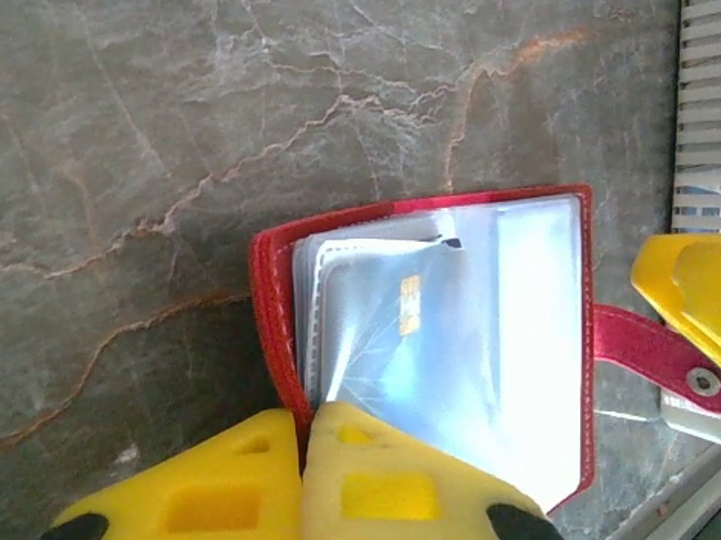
In which direction, right or left, would the small red folding wallet near (622,337) travel across the frame if it were brought toward the middle? -> left
Would a rule saying the gripper must be to the left of the silver snap near (703,381), in the camera's view, be satisfied? -> yes
Would the NumPy slice img[:, :img.shape[1] // 2] include the silver snap near (703,381)? -> no
